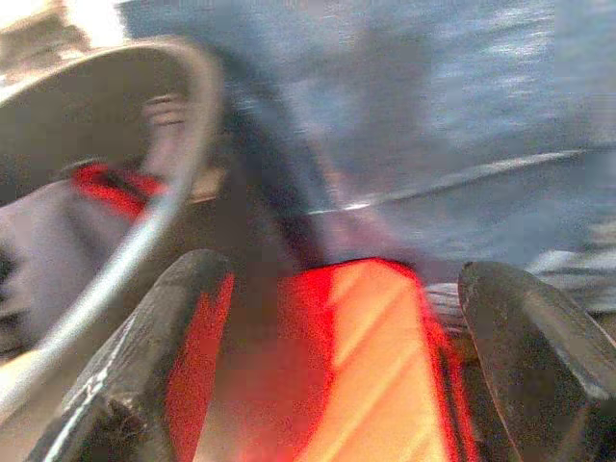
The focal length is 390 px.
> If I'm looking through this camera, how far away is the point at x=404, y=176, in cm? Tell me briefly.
Seen from the camera, the point at x=404, y=176 lies at a depth of 30.8 cm.
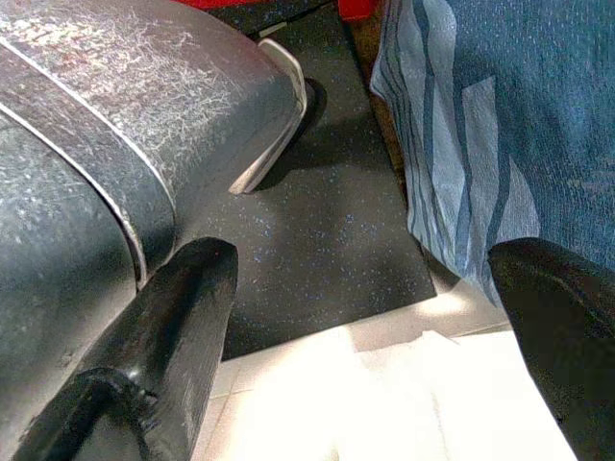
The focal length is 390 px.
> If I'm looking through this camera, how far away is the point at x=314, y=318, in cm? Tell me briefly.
Seen from the camera, the point at x=314, y=318 lies at a depth of 64.9 cm.
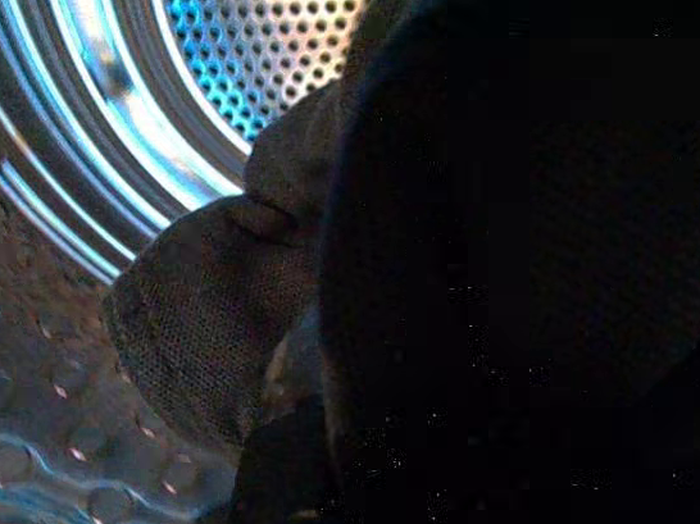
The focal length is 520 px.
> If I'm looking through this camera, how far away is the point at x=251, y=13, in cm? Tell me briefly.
Seen from the camera, the point at x=251, y=13 lies at a depth of 40.3 cm.
